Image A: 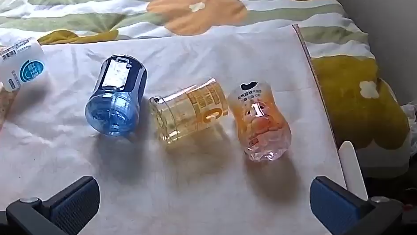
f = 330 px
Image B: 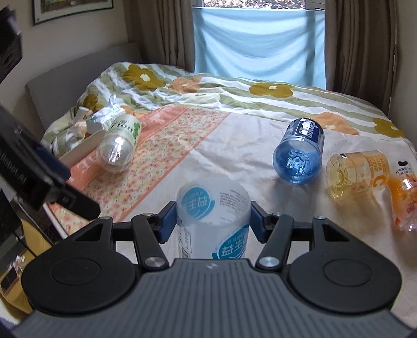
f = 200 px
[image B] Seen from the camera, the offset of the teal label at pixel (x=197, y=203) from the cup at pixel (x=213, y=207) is 0.9 cm to the left, 0.1 cm up and 0.2 cm forward.
